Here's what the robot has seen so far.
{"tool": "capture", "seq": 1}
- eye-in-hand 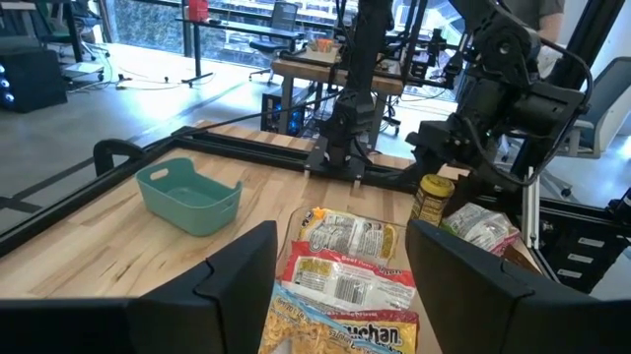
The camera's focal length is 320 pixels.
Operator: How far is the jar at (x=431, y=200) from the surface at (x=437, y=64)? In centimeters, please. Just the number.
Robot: 217.6
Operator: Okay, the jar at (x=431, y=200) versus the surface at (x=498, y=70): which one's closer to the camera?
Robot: surface at (x=498, y=70)
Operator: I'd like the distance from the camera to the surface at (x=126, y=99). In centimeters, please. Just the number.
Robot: 348.0
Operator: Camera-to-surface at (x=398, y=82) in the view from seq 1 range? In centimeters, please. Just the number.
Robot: 183.9
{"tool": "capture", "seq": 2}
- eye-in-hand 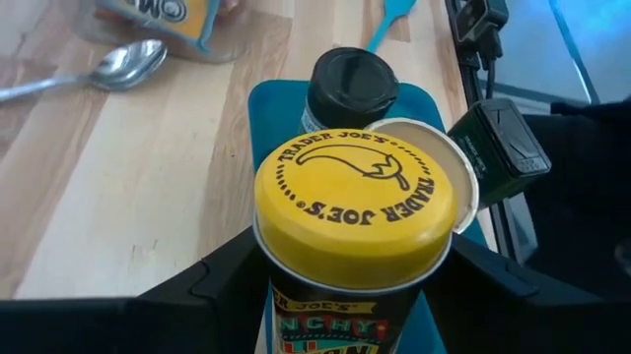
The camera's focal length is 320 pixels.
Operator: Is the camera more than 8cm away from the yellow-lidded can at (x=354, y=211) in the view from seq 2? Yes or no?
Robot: No.
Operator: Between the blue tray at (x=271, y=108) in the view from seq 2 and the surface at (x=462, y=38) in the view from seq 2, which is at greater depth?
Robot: surface at (x=462, y=38) in the view from seq 2
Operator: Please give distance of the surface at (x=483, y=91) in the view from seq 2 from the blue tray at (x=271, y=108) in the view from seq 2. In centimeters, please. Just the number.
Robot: 24.5
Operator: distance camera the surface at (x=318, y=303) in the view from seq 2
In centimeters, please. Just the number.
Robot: 7.4
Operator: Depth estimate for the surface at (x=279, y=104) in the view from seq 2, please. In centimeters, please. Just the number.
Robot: 21.7
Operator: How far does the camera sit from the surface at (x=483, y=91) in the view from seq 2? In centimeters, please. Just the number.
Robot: 33.8
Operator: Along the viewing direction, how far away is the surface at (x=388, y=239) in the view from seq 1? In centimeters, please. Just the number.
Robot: 35.1
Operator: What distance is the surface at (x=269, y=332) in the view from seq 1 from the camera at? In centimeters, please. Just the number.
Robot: 21.8
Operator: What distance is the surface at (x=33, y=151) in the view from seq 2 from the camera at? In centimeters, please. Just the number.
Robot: 21.7
